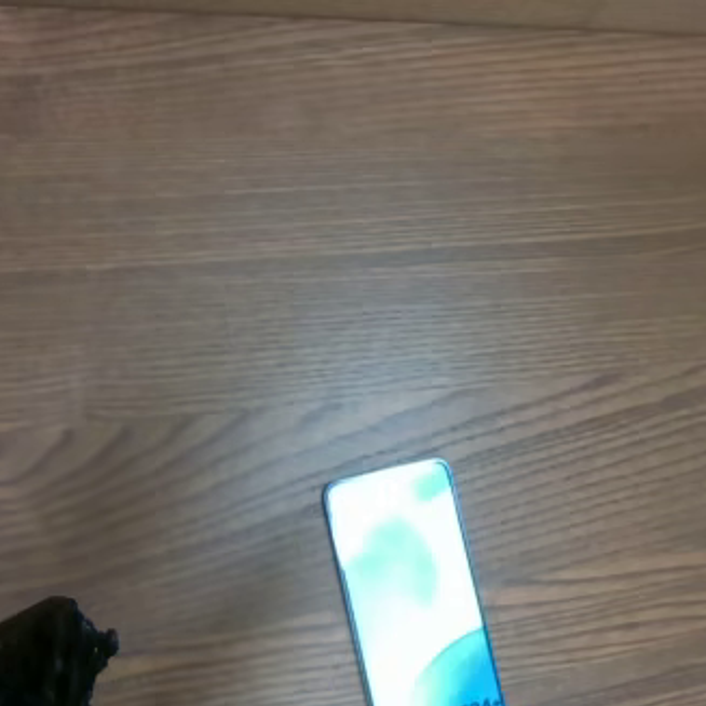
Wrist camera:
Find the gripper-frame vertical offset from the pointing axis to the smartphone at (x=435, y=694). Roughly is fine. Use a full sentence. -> In the end effector's frame, the vertical correction needed to align with the smartphone at (x=435, y=694) is 10 inches down.
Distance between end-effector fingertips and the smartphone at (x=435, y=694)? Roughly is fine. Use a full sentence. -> Right now, the smartphone is 13 inches from the gripper tips.
